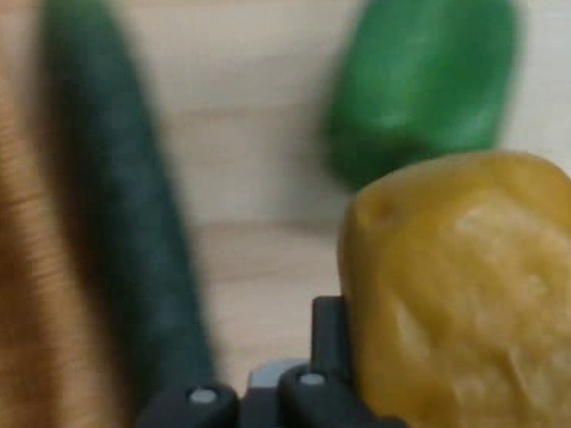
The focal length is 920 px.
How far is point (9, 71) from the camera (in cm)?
37.1
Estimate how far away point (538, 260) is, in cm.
14.5
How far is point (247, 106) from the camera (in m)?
0.368
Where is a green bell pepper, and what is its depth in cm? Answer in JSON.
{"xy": [427, 58], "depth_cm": 31.4}
